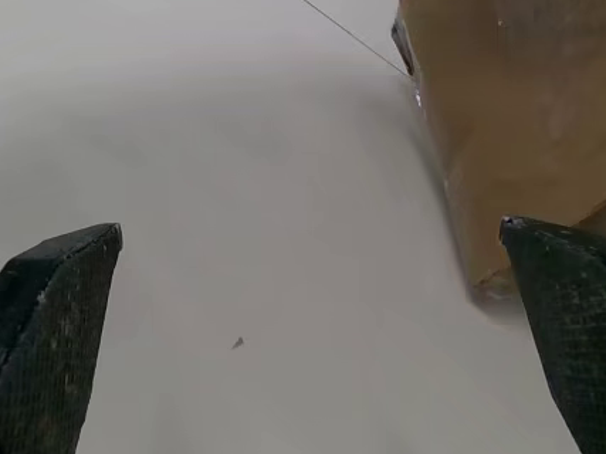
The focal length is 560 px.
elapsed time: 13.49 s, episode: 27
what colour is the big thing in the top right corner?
brown
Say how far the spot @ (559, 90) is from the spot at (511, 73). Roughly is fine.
1 inch
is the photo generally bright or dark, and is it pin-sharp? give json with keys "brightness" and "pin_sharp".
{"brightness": "bright", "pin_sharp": false}
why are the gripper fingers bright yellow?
they aren't yellow, the gripper fingers are dark, close to black, with a worn ridged surface.
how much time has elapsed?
13.49 s have elapsed.
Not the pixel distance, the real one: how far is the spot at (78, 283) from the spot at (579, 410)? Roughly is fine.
3 inches
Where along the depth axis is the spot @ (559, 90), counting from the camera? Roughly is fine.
10 inches
